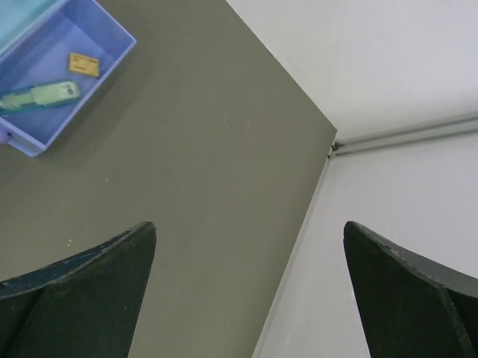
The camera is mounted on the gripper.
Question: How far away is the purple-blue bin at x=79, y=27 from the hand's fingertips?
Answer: It's 392 millimeters.

